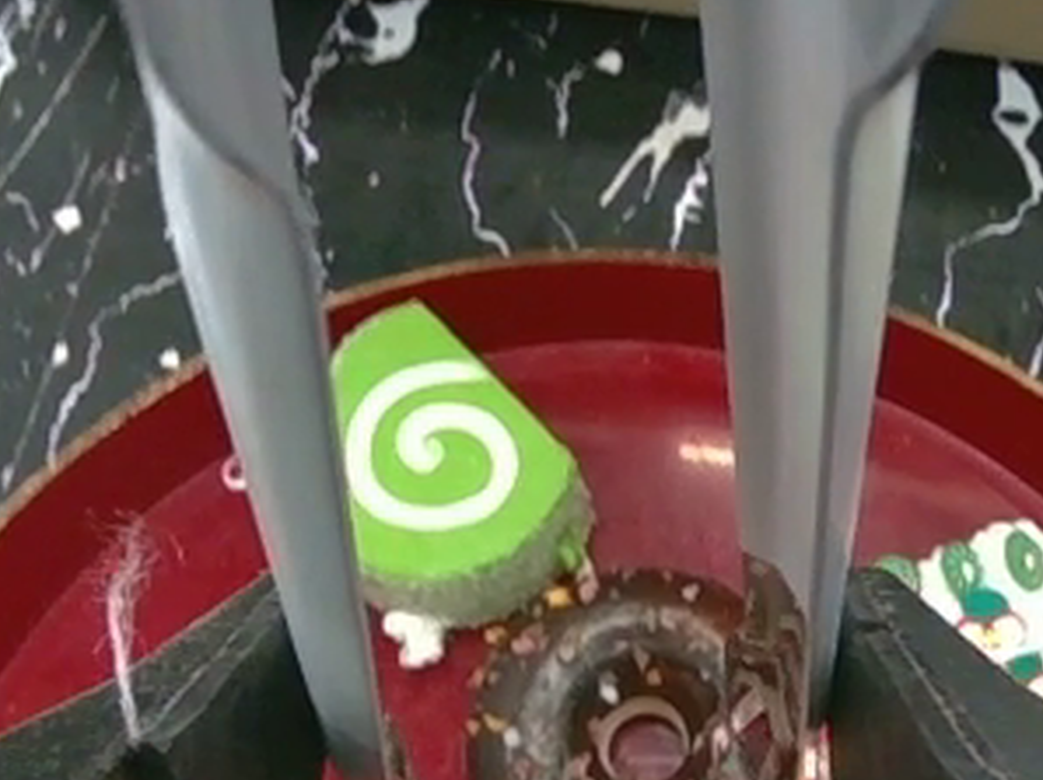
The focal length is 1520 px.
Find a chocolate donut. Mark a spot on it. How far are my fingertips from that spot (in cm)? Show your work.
Where the fingertips would meet: at (573, 601), depth ~ 14.9 cm
Chocolate donut: at (635, 718), depth ~ 28.0 cm
Ahead = object depth - fingertip depth = 28.0 - 14.9 = 13.1 cm
Right of the fingertips ~ 0.4 cm
Down from the fingertips ~ 3.7 cm
Total distance = sqrt(ahead**2 + right**2 + down**2) = sqrt(13.1**2 + 0.4**2 + 3.7**2) = 13.6 cm
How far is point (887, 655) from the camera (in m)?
0.116
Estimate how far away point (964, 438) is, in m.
0.318
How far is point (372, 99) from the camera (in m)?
0.371
